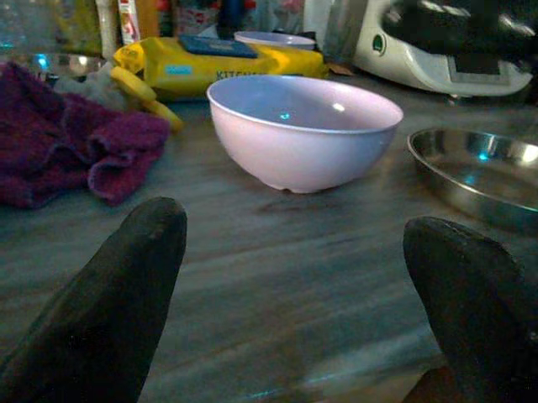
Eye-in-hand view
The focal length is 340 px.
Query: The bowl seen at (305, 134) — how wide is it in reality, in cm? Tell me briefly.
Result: Close to 11.3 cm.
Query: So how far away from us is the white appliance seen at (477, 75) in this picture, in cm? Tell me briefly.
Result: 55.4 cm.
